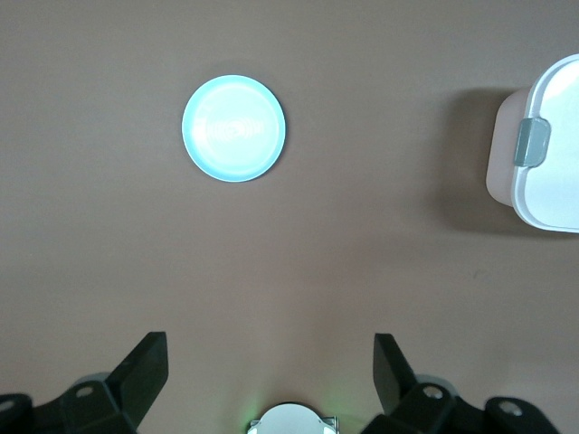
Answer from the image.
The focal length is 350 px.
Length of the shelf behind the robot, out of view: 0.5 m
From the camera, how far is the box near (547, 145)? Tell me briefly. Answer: Approximately 47.6 centimetres.
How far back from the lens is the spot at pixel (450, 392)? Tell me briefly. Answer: Roughly 10.4 centimetres from the viewpoint.
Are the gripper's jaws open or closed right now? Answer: The gripper is open, with a wide gap between its two black jaws.
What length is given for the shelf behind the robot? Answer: The shelf's length is given as 0.5 m.
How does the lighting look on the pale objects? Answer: Bright, with some glare and washed-out areas.
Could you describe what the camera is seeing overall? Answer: The view shows a plain grey-beige surface with a round, pale blue object toward the upper left and a whitish container with a grey clip at the right edge. Two black gripper fingers reach in from the bottom corners, with a rounded white part between them.
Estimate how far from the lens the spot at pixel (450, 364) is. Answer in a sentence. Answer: The camera is 71.0 centimetres from the spot at pixel (450, 364).
